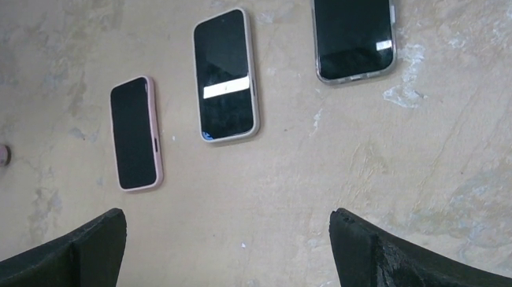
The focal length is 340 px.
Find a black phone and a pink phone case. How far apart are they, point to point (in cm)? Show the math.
Black phone: pixel (354, 9), depth ≈ 33.0 cm
Pink phone case: pixel (154, 185), depth ≈ 45.1 cm
Gap in the image plane ≈ 27.9 cm
Depth gap = 45.1 - 33.0 = 12.1 cm
Straight-line distance = √(gap in the image plane² + depth gap²) = √(27.9² + 12.1²) = 30.4 cm
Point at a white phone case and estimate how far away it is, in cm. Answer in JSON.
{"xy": [251, 132], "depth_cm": 37.9}
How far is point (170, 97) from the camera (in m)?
0.448
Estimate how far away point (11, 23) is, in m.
0.638
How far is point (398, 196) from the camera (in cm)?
31.6
